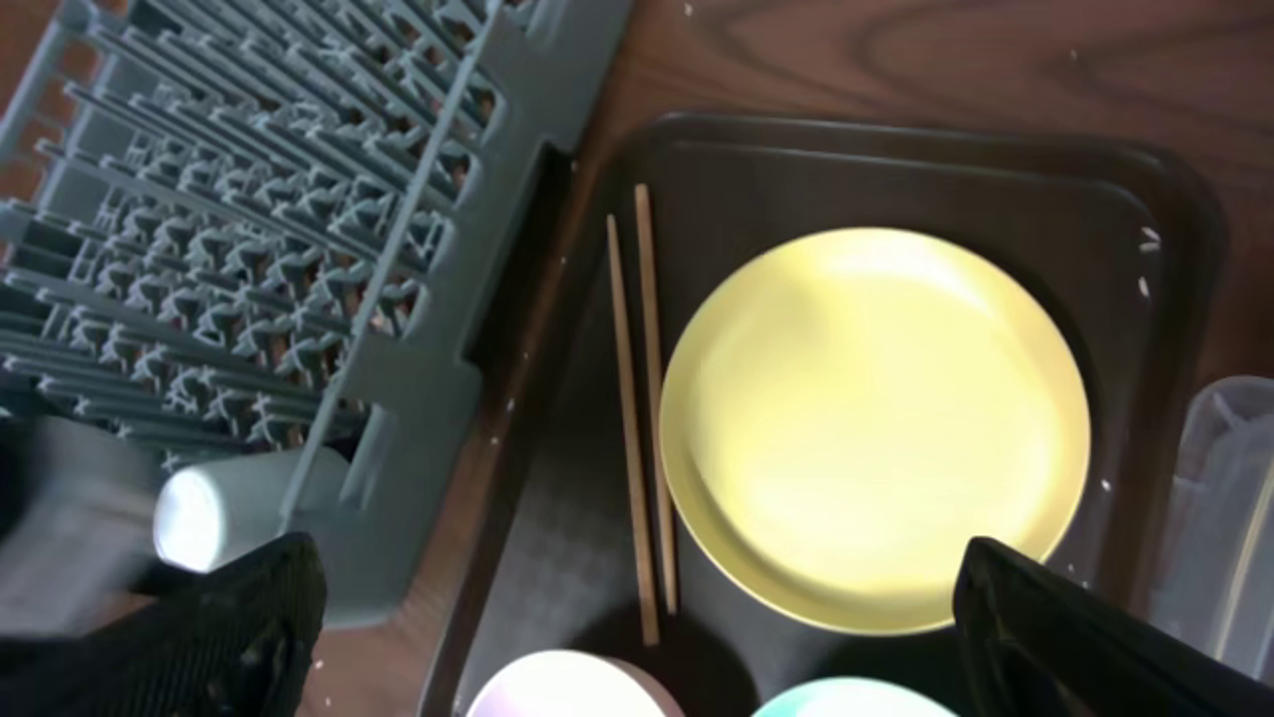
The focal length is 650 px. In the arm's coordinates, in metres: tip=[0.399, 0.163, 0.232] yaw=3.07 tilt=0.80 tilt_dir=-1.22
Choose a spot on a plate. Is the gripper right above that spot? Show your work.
Plate: at (872, 411)
Going straight down, the gripper lands at: (829, 561)
Error right in the picture ~ 0.025 m
Error up in the picture ~ 0.069 m
Picture right, in the arm's axes = (cos(yaw), sin(yaw)) = (cos(3.07), sin(3.07)) = (-0.997, 0.072)
Picture up, in the arm's axes = (-sin(yaw), cos(yaw)) = (-0.072, -0.997)
Move = error right * picture right + error up * picture up = 0.025 * (-0.997, 0.072) + 0.069 * (-0.072, -0.997) = (-0.030, -0.067) m
Target = tip + move = (0.399, 0.163) + (-0.030, -0.067) = (0.369, 0.096) m
Length of the move = sqrt((-0.030)**2 + (-0.067)**2) = 0.073 m
Lined up (within 0.02 m)? 0.073 >= 0.02, so no
